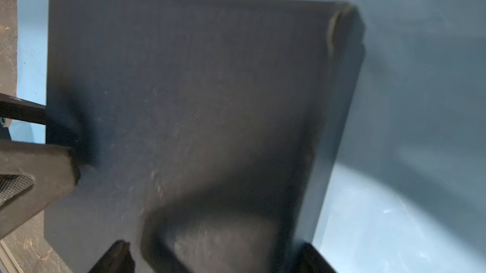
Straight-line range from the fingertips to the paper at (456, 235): 3.8in.
